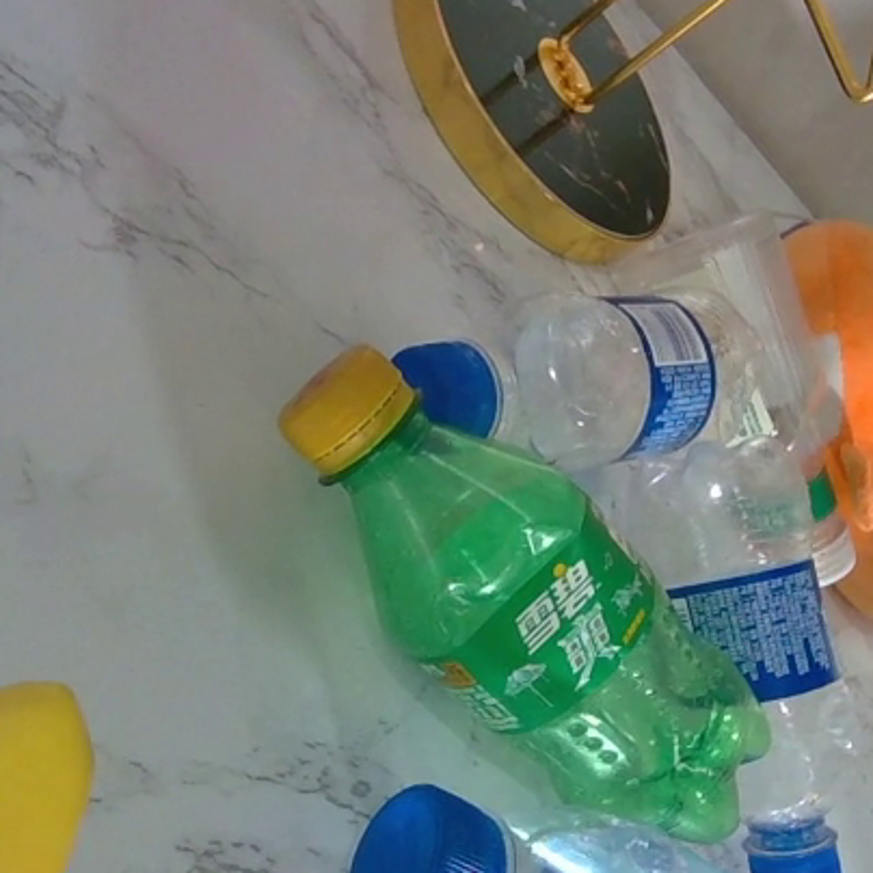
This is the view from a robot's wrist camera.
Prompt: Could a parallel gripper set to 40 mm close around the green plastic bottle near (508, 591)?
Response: nope

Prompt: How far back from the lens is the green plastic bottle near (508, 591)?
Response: That's 7.6 in.

